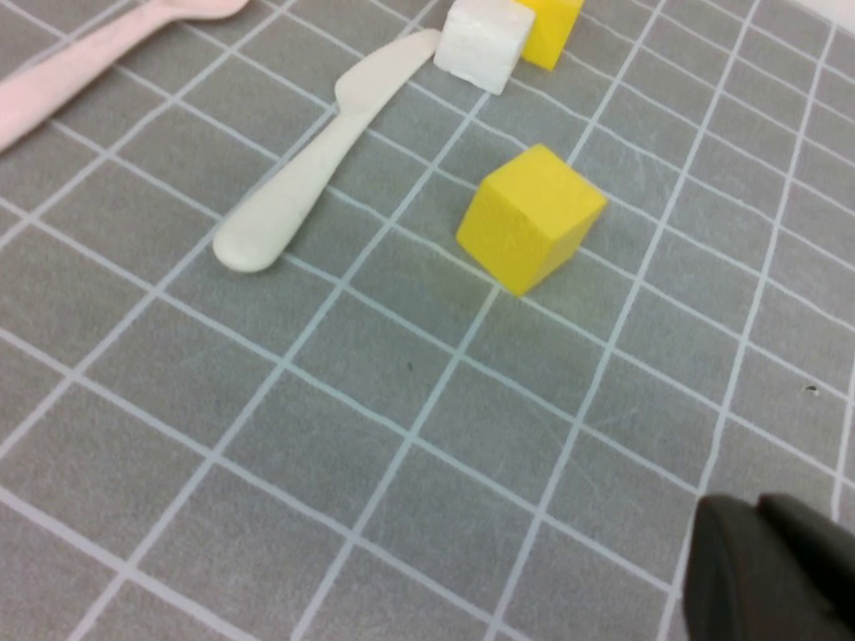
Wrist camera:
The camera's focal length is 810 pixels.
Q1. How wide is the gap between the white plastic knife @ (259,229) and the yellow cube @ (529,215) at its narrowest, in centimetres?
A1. 5 cm

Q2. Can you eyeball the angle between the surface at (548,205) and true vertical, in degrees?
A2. 88°

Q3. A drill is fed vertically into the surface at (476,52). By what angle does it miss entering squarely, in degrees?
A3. 84°

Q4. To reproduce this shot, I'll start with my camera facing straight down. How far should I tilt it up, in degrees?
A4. 38°

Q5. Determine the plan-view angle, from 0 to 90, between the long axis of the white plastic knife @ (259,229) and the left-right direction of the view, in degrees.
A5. 67°

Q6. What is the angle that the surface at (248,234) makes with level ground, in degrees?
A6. 0°

